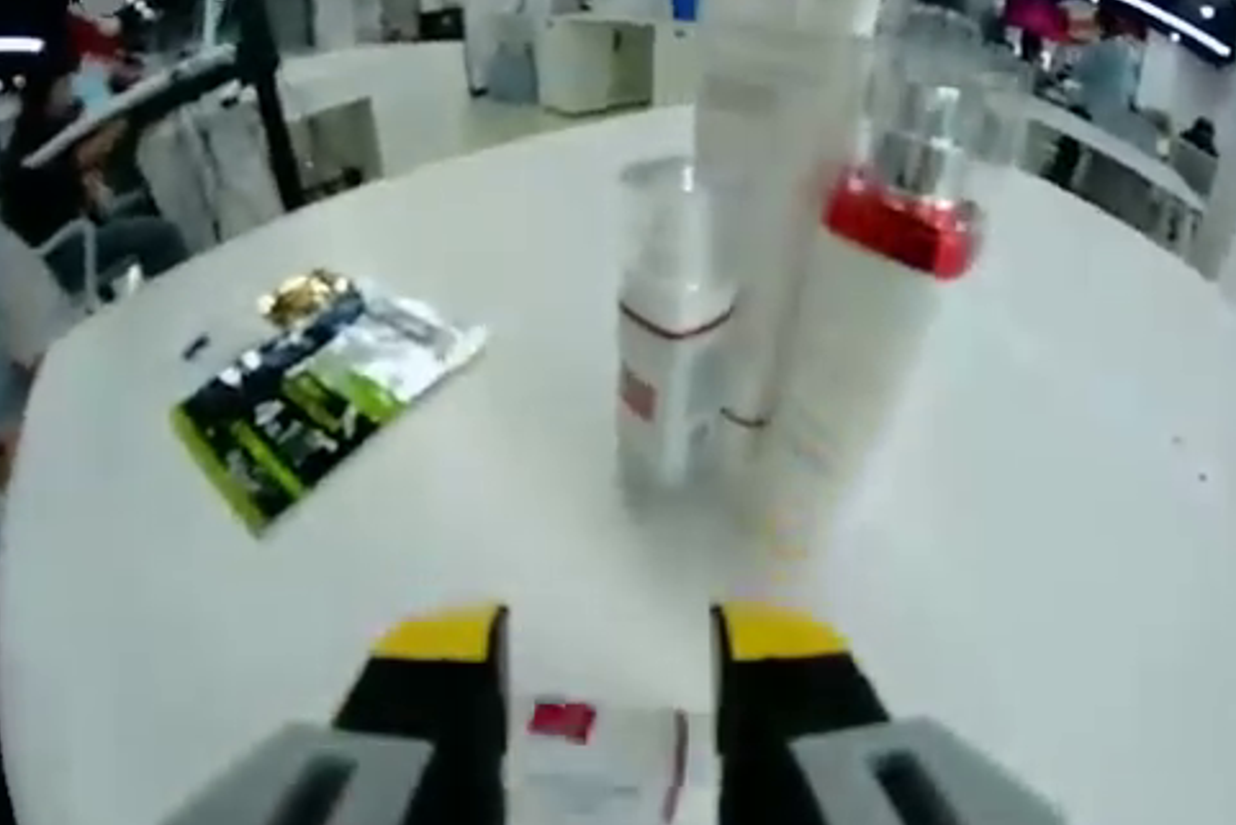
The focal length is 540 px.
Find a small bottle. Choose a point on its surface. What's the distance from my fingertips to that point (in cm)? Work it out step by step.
Where the fingertips would meet: at (655, 589), depth ~ 12.8 cm
Small bottle: at (677, 299), depth ~ 14.3 cm
Forward = object depth - fingertip depth = 14.3 - 12.8 = 1.5 cm
Right of the fingertips ~ 0.7 cm
Down from the fingertips ~ -7.4 cm
Straight-line distance = sqrt(forward**2 + right**2 + down**2) = sqrt(1.5**2 + 0.7**2 + (-7.4)**2) = 7.6 cm
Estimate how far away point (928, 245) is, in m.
0.099
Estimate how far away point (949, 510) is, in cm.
19.4
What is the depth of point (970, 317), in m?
0.314
